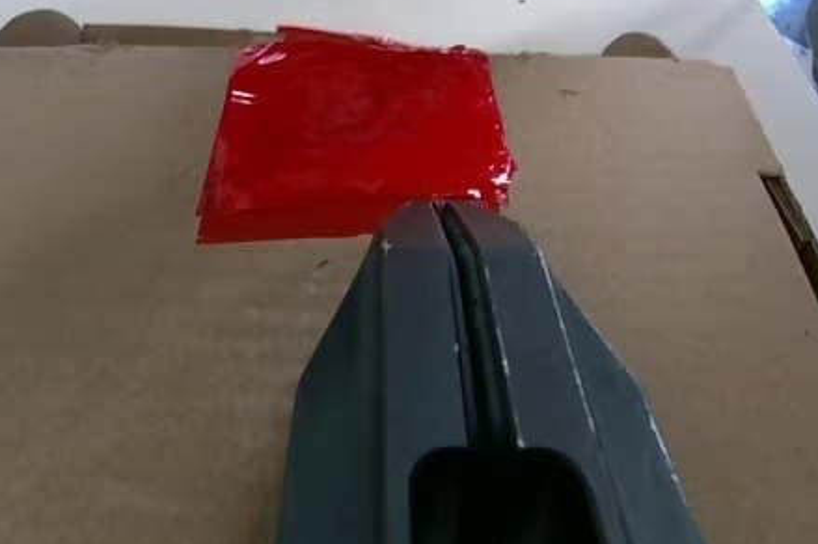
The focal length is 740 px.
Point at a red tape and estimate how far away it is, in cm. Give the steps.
Position in the image: (353, 129)
Opposite edges: (215, 136), (502, 123)
Size in pixels = sqrt((502 - 215)**2 + (136 - 123)**2) = 287 px
True size ~ 4.6 cm
Distance = focal length * true size / size in pixels = 740 * 4.6 / 287 = 11.9 cm
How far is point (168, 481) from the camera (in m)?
0.085
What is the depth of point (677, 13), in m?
0.248
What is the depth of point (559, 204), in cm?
11.8
